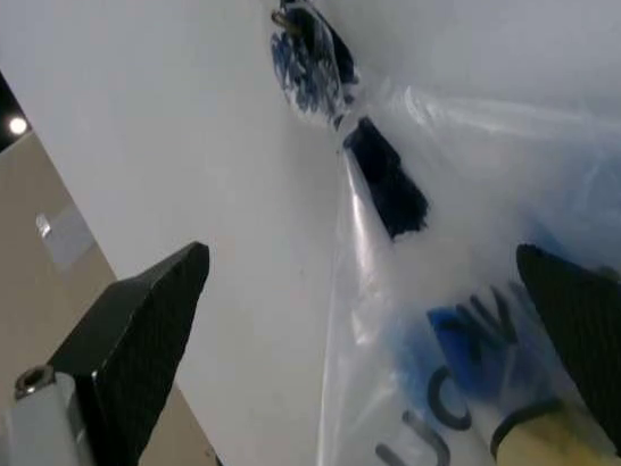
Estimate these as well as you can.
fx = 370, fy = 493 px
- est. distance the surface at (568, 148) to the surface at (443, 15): 6.0 centimeters
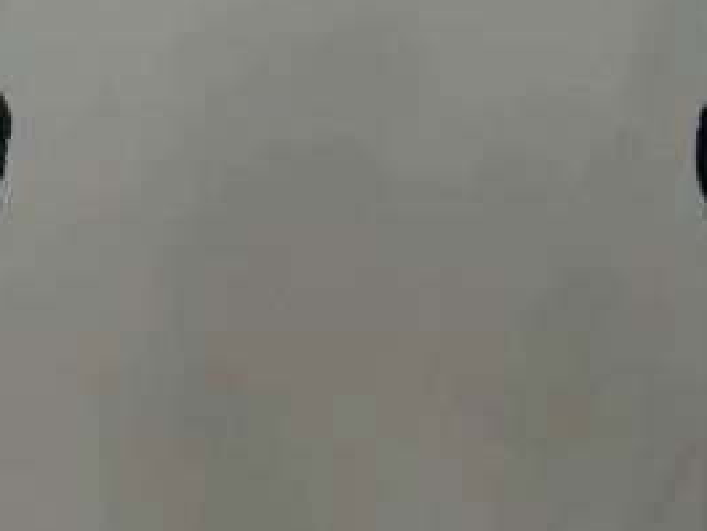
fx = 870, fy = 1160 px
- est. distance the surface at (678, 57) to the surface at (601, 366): 14.7 centimeters
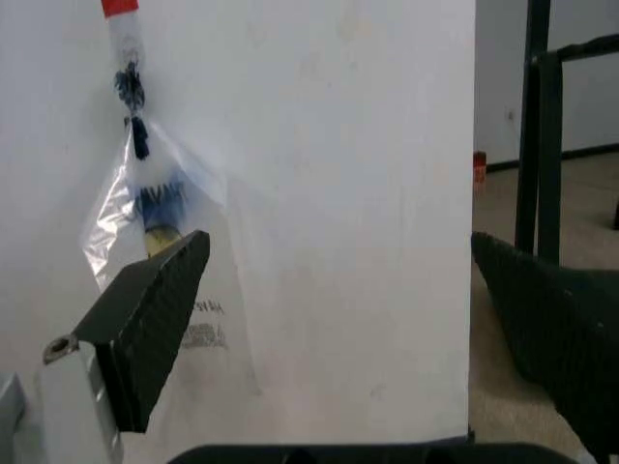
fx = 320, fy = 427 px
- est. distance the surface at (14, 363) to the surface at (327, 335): 56.4 centimeters
